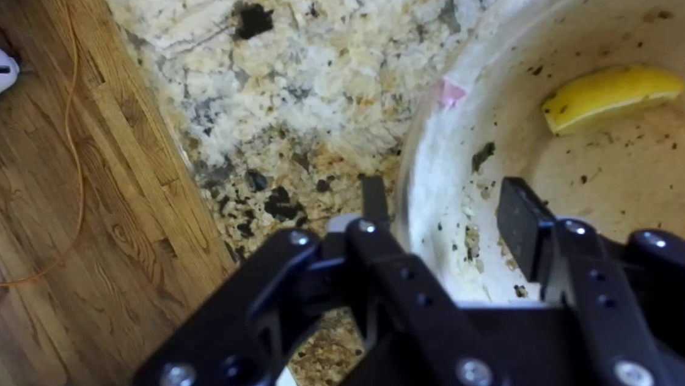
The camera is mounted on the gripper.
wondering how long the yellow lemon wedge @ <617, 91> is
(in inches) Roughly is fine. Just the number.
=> 2
